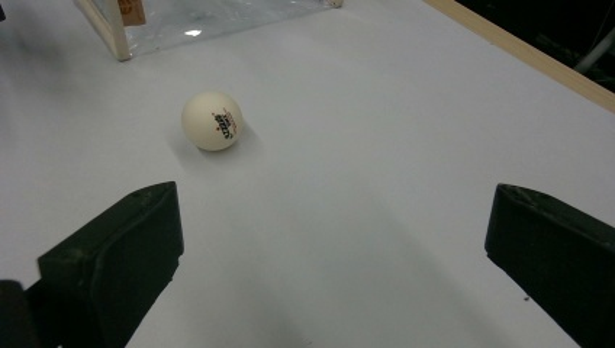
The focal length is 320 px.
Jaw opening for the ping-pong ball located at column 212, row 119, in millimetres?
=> I'd put it at 38 mm.
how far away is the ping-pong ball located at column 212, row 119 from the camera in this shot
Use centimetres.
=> Close to 19.4 cm.
